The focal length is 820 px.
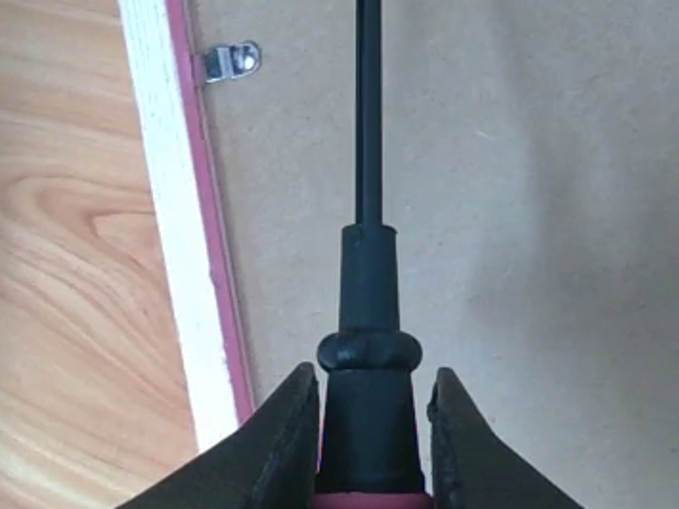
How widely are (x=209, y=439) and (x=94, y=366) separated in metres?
0.057

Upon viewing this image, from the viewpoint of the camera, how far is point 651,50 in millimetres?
158

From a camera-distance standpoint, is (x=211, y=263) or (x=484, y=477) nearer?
(x=484, y=477)

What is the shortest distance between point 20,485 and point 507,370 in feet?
0.603

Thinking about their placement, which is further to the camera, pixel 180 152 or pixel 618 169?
pixel 180 152

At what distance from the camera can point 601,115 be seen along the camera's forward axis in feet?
0.540

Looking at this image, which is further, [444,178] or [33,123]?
[33,123]

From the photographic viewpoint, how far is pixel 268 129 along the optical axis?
0.670 feet

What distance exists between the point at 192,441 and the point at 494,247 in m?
0.115

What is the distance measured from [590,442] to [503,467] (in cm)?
8.9

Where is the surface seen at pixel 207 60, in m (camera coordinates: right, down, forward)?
(-0.032, -0.048, 0.209)

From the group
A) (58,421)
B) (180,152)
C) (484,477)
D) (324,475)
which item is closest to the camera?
(484,477)

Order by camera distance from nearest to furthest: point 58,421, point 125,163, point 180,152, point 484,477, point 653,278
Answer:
1. point 484,477
2. point 653,278
3. point 180,152
4. point 125,163
5. point 58,421

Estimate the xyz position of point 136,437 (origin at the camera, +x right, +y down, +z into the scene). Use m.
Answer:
(-0.061, 0.056, 0.254)

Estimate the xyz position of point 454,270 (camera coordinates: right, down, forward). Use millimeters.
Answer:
(26, 4, 185)

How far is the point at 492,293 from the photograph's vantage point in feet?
0.596

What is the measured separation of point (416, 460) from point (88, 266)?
160 mm

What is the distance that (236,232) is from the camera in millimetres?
214

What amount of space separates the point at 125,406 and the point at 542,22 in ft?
0.546

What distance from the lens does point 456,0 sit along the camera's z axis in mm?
176

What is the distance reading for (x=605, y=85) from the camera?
0.536 ft

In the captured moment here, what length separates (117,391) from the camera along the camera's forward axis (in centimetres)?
25.5

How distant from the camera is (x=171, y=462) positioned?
0.818 feet
